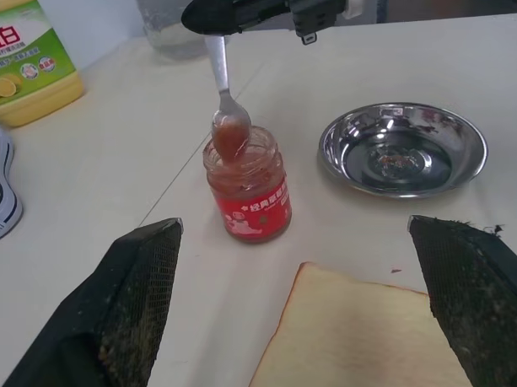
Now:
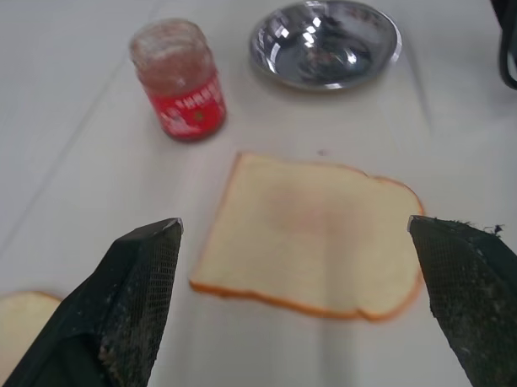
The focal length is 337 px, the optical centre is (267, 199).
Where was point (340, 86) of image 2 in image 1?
[413, 195]
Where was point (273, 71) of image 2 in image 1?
[343, 173]
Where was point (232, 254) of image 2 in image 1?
out of view
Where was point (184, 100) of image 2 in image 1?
[249, 204]
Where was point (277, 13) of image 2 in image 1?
[350, 115]
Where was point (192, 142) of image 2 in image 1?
[254, 244]
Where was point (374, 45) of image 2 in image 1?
[454, 151]
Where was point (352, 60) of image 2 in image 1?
[429, 165]
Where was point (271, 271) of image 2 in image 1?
out of view
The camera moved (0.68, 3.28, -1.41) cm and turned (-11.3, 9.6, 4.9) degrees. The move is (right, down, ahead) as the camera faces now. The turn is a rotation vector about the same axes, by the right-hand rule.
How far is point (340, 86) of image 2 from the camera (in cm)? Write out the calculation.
Match in image 1: (413, 195)
Lens distortion: small
With the camera's turn undone = (413, 195) rotated by (11.3, -9.6, -4.9) degrees = (349, 120)
Shift in y = 120 - 86 = 34 px
Pixels from centre = 120 - 199 = -79 px
Depth = (focal length × move down - pixels from centre × move ahead) / shift = (337 × 3.28 - (-79) × (-1.41)) / 34 = (1105.36 - 111.39) / 34 = 993.97 / 34 = 29.2 cm
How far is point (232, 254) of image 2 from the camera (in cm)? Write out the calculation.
Match in image 1: out of view, so can't triangulate
Depth by eye ≈ 22.2 cm
